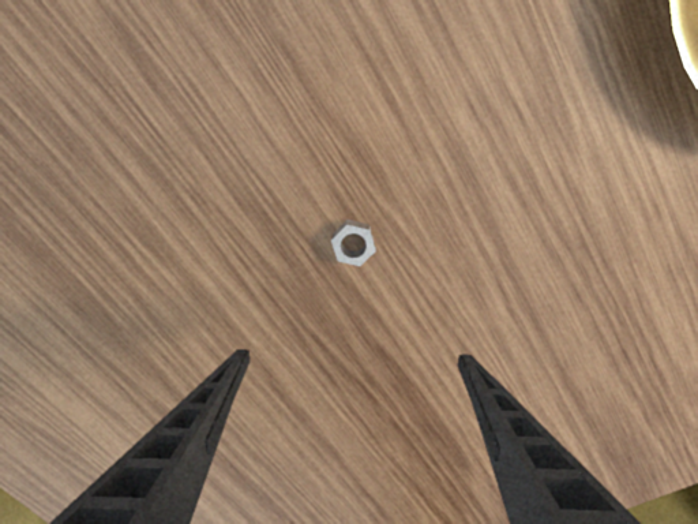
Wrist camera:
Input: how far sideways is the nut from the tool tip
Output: 3 mm left
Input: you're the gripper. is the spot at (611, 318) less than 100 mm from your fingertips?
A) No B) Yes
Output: A)
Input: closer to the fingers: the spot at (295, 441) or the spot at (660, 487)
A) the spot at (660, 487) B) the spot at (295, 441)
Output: B)
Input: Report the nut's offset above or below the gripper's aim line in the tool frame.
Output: 4 mm up
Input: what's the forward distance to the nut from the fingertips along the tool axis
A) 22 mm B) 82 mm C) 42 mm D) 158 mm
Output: B)
